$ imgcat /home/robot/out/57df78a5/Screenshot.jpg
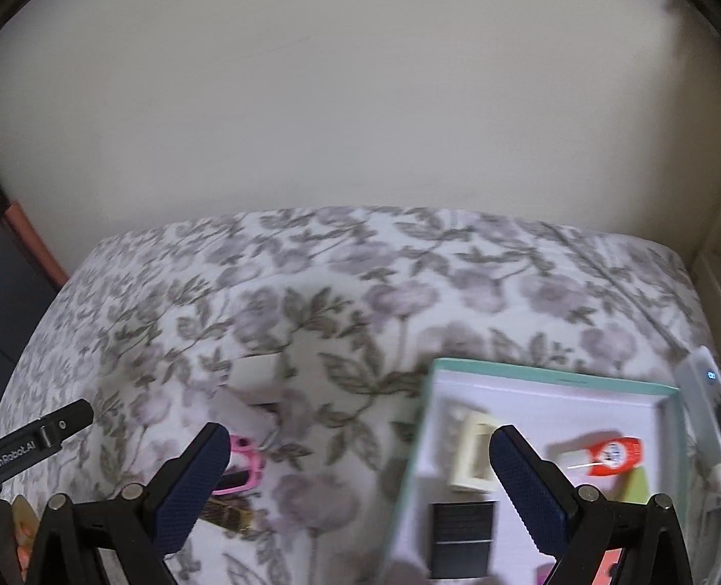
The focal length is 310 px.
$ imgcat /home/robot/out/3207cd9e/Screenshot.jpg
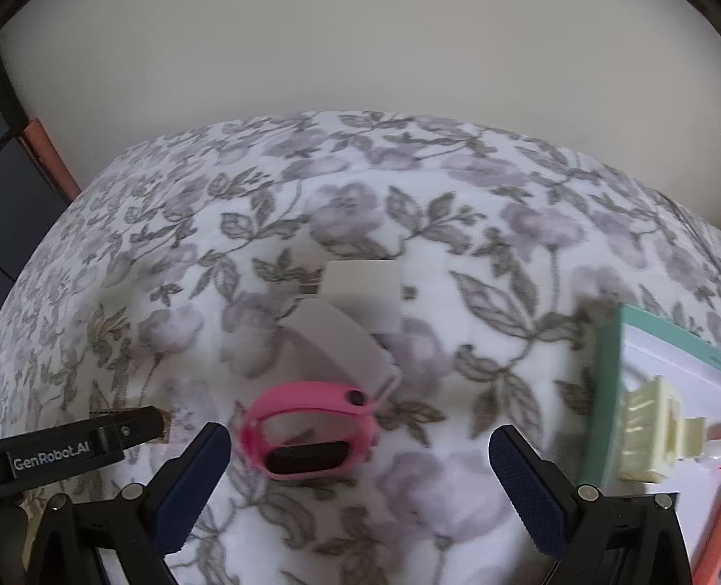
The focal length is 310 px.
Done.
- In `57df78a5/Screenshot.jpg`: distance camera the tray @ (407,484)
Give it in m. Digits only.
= 0.164
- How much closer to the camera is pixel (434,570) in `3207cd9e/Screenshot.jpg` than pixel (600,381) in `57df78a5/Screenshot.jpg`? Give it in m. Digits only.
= 0.082
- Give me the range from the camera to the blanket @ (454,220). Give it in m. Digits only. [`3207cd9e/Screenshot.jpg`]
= 0.218
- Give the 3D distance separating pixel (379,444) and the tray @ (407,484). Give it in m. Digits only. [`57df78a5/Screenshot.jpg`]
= 0.049
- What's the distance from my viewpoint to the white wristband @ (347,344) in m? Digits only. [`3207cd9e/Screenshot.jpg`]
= 0.125
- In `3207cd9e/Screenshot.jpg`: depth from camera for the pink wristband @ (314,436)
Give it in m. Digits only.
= 0.145
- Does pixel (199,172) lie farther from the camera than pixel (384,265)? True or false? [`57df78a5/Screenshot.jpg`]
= True.
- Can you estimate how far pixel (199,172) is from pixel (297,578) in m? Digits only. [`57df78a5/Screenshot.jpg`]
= 0.575
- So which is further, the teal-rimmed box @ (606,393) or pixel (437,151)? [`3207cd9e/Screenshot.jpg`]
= pixel (437,151)
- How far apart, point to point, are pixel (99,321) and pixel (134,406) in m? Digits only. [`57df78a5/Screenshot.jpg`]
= 0.242
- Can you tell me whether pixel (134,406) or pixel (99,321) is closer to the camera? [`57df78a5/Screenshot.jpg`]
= pixel (134,406)
